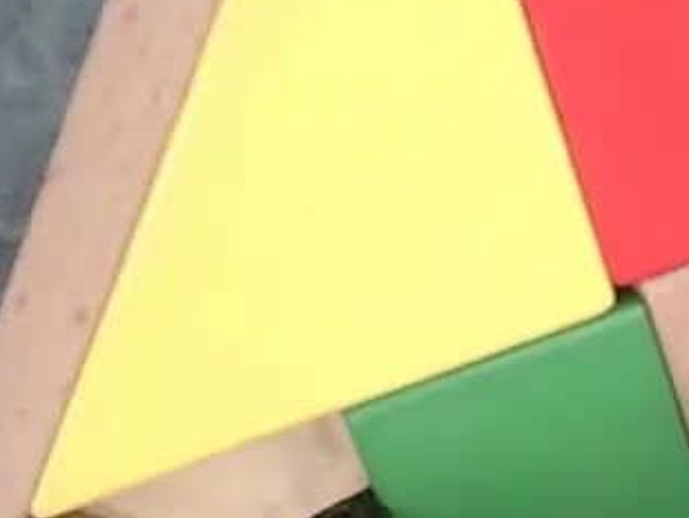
does the surface at <157, 235> sit further than 6cm away from the lens
1. No
2. Yes

2.

Tell me how far it is between the surface at <676, 275> and the surface at <157, 235>.
1. 11cm
2. 6cm

2.

Say the depth of the surface at <406, 21>.
1. 17cm
2. 6cm
3. 10cm
4. 4cm

3.

What's the distance to the surface at <255, 474> from the camera position?
1. 12cm
2. 40cm
3. 27cm
4. 18cm

1.

